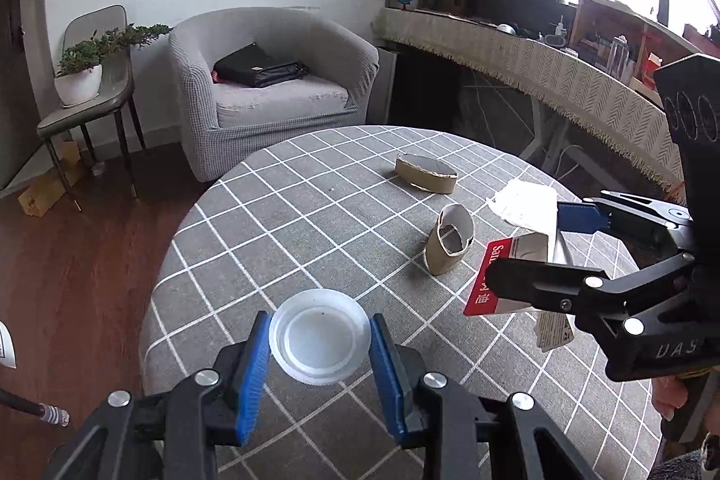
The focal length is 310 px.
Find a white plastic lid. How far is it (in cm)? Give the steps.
Position in the image: (320, 342)
Edge pixels: (313, 288), (326, 385)
Size in pixels = √((326 − 313)² + (385 − 288)²) = 98 px
Real size ≈ 4.0 cm
Depth = focal length × real size ÷ size in pixels = 310 × 4.0 ÷ 98 = 12.7 cm
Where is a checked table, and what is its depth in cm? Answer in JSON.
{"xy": [321, 222], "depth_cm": 23.4}
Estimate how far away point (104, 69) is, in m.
0.931
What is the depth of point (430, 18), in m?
0.988
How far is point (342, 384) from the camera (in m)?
0.145
